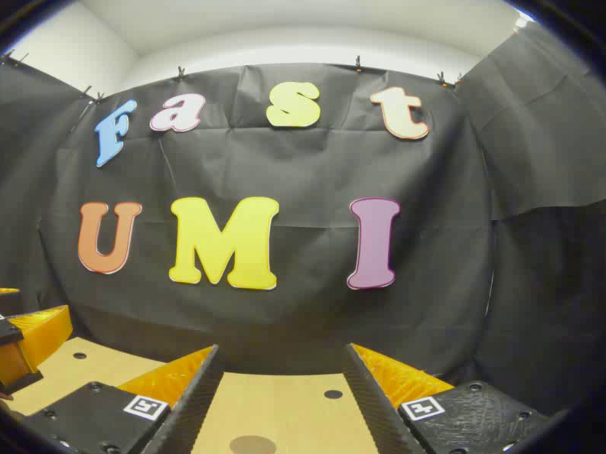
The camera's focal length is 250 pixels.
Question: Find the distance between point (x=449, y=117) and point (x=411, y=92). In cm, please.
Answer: 19.7 centimetres

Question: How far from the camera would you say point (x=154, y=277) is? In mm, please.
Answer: 734 millimetres

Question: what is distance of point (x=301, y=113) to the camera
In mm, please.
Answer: 880 millimetres

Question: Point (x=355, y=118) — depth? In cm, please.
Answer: 85.0 centimetres

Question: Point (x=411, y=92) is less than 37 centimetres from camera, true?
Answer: no

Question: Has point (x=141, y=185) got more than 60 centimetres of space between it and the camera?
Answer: yes

